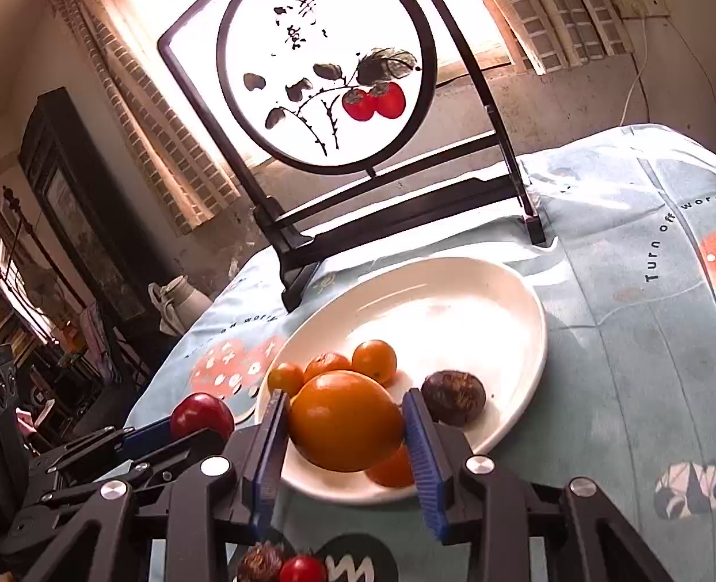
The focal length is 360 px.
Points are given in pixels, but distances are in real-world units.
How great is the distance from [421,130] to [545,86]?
0.401 metres

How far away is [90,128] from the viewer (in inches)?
46.55

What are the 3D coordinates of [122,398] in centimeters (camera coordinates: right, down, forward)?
(-123.7, 55.1, 149.6)

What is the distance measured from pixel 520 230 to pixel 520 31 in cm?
54.9

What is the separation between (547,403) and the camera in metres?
0.200

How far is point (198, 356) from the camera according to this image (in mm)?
494

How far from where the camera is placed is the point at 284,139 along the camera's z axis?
17.80 inches

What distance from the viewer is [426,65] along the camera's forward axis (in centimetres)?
31.1

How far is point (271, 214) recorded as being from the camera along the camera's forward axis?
0.507 m

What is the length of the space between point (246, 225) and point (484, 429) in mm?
1139

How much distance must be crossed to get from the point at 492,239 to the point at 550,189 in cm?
12.8

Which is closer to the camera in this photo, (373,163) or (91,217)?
(373,163)

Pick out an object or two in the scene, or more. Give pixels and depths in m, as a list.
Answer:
- orange fruit [344, 421]: 0.103 m

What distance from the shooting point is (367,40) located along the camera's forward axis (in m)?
0.317

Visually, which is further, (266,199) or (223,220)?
(223,220)

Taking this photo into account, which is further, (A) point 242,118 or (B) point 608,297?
(A) point 242,118

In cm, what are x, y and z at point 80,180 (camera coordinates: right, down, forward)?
(-124.0, -52.0, 117.7)

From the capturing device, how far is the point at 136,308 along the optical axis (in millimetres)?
1521
